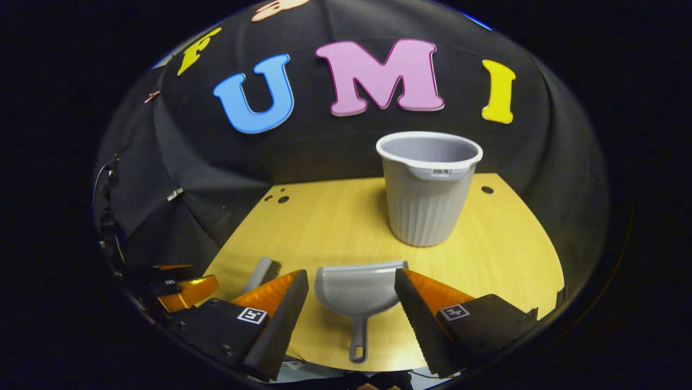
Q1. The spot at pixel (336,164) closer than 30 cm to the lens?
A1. No

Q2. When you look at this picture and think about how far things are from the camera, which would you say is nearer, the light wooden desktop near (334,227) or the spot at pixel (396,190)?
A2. That would be the spot at pixel (396,190).

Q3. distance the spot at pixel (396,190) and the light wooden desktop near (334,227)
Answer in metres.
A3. Approximately 0.255 m.

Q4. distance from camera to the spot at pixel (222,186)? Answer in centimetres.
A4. About 68.0 cm from the camera.

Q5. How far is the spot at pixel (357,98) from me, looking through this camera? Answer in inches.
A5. The spot at pixel (357,98) sits about 16.7 in away.

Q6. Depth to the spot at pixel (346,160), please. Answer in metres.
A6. Roughly 0.623 m from the viewpoint.

